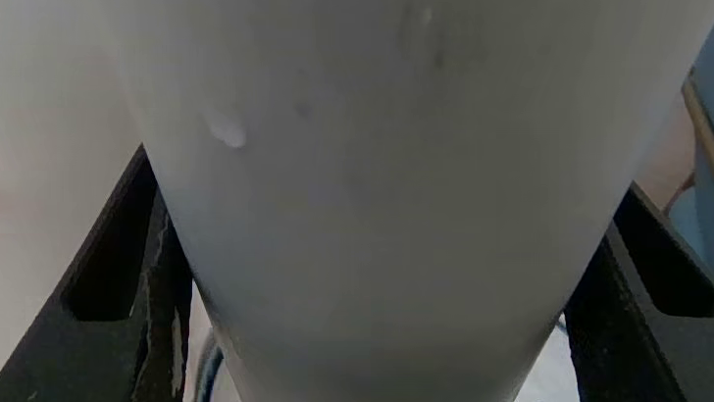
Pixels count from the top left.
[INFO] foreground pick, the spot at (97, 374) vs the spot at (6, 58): the spot at (97, 374)
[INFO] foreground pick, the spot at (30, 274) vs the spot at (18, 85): the spot at (18, 85)
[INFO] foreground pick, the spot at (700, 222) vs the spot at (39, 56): the spot at (39, 56)
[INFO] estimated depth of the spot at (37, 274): 13 cm
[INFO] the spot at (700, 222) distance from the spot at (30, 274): 96 cm
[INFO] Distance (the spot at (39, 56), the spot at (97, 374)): 6 cm
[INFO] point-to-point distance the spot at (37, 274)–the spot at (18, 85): 4 cm
